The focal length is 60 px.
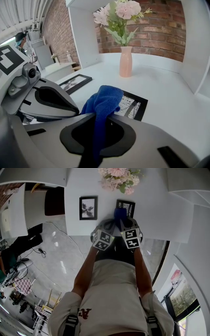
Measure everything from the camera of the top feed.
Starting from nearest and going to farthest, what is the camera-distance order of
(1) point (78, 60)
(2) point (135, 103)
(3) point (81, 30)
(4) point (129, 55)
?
(2) point (135, 103)
(4) point (129, 55)
(3) point (81, 30)
(1) point (78, 60)

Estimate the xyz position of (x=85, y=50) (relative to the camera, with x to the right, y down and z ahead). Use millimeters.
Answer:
(-151, -268, 431)

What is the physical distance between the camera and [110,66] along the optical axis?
431mm

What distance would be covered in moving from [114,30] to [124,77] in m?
0.189

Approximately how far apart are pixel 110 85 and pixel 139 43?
1.449 feet

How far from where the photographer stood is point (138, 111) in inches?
4.56

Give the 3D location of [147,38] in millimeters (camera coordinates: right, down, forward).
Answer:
(325, -336, 331)

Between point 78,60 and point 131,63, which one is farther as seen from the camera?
point 78,60

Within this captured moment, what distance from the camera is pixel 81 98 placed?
0.588 feet

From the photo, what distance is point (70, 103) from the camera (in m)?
0.106

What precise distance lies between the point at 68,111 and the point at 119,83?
0.630 feet

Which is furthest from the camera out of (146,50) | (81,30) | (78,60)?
(78,60)

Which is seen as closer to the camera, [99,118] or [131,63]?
[99,118]

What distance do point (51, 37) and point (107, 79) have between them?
2.140 m

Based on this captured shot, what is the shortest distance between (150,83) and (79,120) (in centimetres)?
26.5

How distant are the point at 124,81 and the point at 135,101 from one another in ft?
0.363

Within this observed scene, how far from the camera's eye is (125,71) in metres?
0.251

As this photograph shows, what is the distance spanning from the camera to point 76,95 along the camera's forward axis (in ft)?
0.629

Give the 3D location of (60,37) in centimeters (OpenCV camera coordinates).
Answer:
(-87.8, -96.8, 84.3)

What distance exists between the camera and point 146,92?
0.572ft

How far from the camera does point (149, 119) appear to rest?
10.4 centimetres

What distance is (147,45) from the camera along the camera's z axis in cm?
36.1
